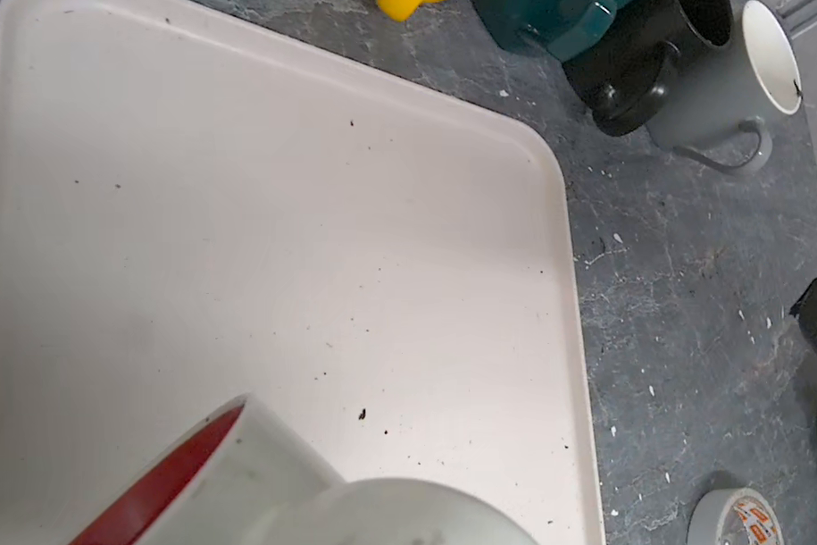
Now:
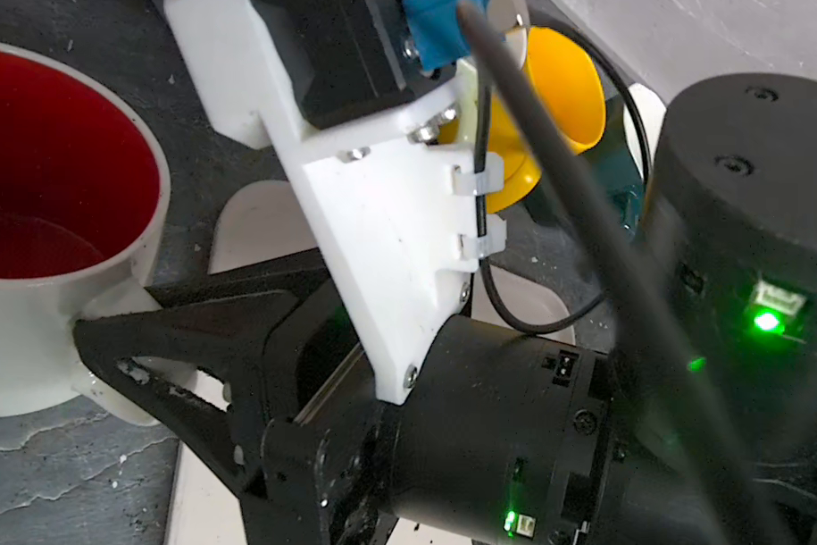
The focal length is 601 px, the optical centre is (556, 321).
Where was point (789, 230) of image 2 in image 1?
moved
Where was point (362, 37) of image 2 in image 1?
moved
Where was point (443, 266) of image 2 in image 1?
moved
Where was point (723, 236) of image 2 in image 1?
moved
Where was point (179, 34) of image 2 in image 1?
moved
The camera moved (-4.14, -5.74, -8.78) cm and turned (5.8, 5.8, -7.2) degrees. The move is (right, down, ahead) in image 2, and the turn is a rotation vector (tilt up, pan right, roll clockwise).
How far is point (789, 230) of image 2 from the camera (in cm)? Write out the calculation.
Same point in image 1: it moved, so can't triangulate
Depth by eye ≈ 8.8 cm
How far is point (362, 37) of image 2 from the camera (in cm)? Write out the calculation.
Same point in image 1: it moved, so can't triangulate
Depth by eye ≈ 11.3 cm
